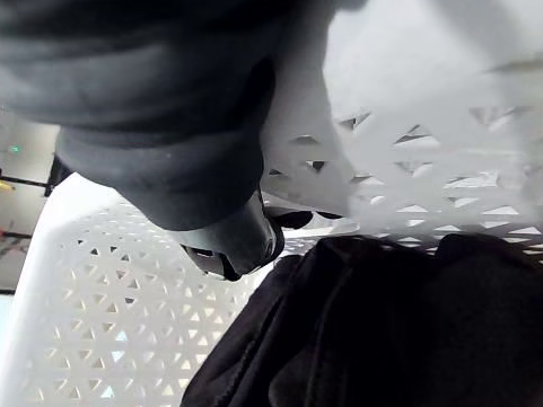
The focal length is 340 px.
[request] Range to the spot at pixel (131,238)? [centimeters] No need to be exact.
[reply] 20 centimeters
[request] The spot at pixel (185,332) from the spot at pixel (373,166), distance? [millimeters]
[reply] 199 millimeters
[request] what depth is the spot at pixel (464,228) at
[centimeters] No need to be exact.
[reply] 10 centimeters
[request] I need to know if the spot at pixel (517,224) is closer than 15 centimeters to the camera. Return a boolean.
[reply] True
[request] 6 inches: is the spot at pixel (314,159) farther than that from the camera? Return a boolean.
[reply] False
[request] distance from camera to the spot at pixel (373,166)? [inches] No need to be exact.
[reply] 3 inches
